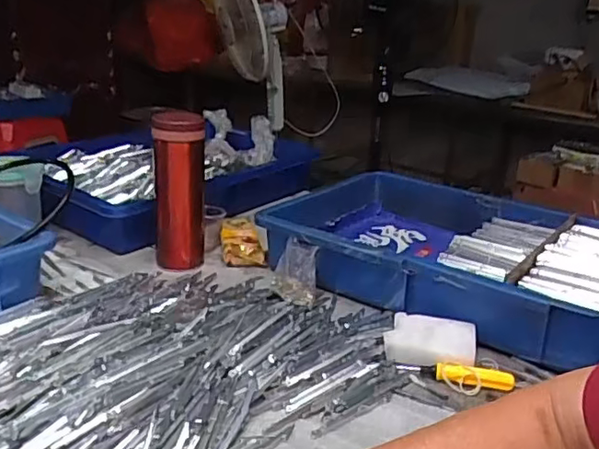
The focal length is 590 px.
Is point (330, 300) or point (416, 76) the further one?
point (416, 76)

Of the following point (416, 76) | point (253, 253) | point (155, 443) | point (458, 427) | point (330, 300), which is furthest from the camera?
point (416, 76)

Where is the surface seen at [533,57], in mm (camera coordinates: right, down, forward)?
(729, -521, 1815)

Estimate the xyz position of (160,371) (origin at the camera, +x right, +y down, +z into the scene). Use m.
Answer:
(-0.110, 0.117, 0.481)

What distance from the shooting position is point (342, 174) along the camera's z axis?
2.862 metres

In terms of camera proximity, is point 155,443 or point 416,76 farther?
point 416,76

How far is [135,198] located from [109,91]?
1.959 metres

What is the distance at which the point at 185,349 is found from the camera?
50.7 cm

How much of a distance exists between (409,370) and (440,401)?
1.72 inches

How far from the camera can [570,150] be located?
1.563 meters

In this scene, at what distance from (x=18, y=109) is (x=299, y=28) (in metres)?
0.952

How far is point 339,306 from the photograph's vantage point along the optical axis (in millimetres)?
643

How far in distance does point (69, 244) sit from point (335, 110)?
1.389 meters

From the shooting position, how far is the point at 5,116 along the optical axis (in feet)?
6.437

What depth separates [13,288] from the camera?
0.590 meters

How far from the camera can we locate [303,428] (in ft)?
1.514

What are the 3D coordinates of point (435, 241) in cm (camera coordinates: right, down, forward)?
(18.7, 2.3, 80.6)

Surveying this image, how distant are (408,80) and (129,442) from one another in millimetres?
1625

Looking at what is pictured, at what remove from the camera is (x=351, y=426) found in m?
0.468

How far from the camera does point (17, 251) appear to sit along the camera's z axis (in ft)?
1.892

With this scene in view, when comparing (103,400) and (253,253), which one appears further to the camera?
(253,253)

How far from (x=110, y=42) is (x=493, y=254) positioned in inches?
80.57

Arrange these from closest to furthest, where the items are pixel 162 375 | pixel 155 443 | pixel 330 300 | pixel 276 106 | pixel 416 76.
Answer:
pixel 155 443
pixel 162 375
pixel 330 300
pixel 416 76
pixel 276 106
